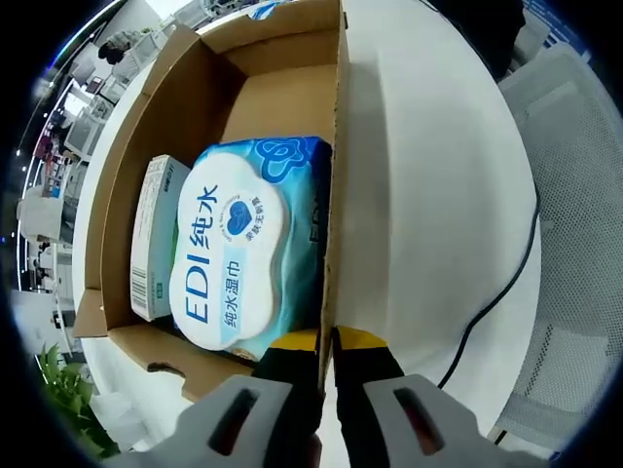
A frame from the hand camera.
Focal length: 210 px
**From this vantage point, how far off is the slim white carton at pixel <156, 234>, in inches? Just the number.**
4.0

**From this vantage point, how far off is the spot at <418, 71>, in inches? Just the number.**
6.0

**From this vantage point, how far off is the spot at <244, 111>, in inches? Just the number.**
6.9

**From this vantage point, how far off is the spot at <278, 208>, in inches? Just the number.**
3.5

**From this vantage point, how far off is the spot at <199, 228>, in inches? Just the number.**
3.7

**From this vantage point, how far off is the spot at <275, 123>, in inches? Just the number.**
6.5

